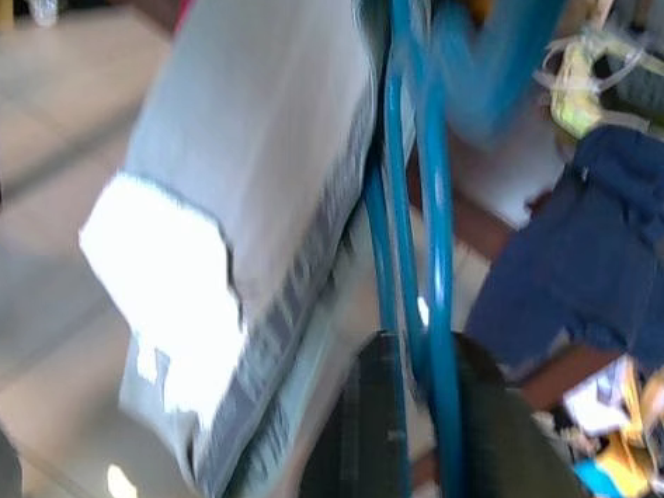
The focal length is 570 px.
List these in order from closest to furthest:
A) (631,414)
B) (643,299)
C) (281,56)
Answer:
1. (281,56)
2. (643,299)
3. (631,414)

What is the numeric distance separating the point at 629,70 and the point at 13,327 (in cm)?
105.8

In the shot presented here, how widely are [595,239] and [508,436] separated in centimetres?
54.0

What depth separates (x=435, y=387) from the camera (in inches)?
3.15

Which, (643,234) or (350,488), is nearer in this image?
(350,488)

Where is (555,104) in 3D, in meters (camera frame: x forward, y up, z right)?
(0.773, 0.202, 0.311)

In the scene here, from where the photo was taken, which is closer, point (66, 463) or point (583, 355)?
point (583, 355)

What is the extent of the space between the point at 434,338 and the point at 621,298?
0.52 meters

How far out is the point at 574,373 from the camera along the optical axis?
62.2 cm

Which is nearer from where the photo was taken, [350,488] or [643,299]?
[350,488]

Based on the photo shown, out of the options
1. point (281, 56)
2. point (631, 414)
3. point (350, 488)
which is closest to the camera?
point (350, 488)

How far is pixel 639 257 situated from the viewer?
55.5cm

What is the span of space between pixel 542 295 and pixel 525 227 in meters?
0.07

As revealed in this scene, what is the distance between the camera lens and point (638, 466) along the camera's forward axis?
0.73 metres

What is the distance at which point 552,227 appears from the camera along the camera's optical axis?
55.6cm

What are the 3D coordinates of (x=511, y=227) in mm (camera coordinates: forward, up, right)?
(572, 22, 185)

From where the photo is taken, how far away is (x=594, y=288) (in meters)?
0.53

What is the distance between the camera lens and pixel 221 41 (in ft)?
0.91

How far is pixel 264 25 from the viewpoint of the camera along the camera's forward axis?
0.27 m

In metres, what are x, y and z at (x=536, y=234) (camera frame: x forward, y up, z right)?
(0.554, 0.015, 0.205)

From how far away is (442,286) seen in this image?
0.284 feet

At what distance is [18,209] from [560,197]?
1.03m
